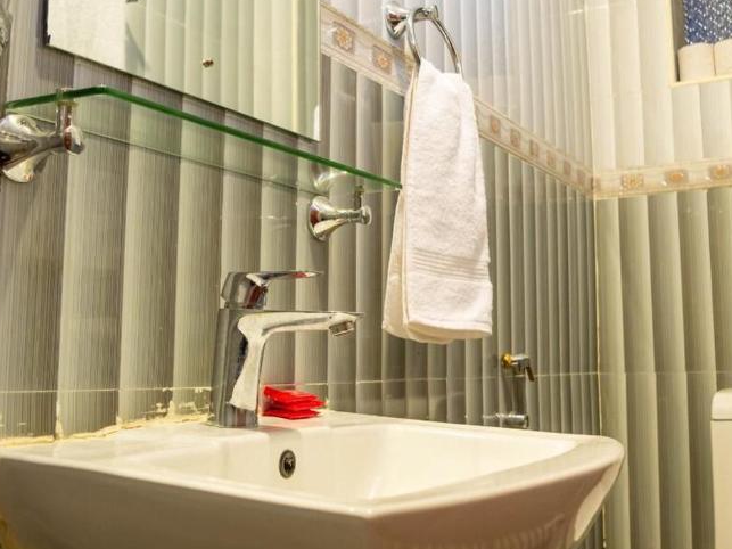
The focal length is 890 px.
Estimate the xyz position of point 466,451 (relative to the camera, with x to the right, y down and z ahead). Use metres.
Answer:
(0.13, 0.22, 1.12)

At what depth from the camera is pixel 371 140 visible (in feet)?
5.15

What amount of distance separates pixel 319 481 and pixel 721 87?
203 cm

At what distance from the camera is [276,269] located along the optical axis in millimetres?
1337

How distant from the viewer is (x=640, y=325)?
8.56 feet

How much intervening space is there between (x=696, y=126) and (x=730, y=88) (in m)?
0.15

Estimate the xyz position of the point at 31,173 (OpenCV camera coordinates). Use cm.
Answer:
(-35, -11, 95)

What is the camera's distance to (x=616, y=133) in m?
2.72

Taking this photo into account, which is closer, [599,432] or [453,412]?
[453,412]

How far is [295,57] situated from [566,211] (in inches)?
50.0

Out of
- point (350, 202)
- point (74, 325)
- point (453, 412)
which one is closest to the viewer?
point (74, 325)

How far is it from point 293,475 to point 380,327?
1.82 feet

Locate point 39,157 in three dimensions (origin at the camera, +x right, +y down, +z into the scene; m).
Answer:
(-0.34, -0.12, 0.94)

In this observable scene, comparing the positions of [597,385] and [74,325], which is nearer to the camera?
[74,325]

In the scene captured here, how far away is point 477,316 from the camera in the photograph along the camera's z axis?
61.0 inches

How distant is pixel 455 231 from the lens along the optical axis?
1.53 metres

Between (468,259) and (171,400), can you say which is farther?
(468,259)

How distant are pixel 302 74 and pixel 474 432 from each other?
618 mm

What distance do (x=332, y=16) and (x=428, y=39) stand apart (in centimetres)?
36

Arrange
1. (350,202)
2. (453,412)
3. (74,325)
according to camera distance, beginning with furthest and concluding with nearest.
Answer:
(453,412)
(350,202)
(74,325)

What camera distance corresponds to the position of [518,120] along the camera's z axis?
2.17m

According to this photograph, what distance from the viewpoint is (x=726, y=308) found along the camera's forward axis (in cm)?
249

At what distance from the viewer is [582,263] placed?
255 cm
